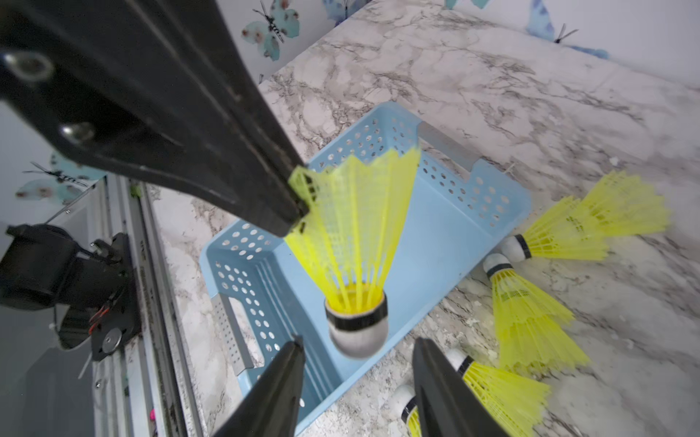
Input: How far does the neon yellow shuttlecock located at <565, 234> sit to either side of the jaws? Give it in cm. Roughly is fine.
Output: 21 centimeters to the right
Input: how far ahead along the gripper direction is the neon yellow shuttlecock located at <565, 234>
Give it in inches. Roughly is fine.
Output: 6 inches
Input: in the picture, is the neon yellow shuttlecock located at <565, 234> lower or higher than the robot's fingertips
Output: higher
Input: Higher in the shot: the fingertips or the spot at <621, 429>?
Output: the fingertips
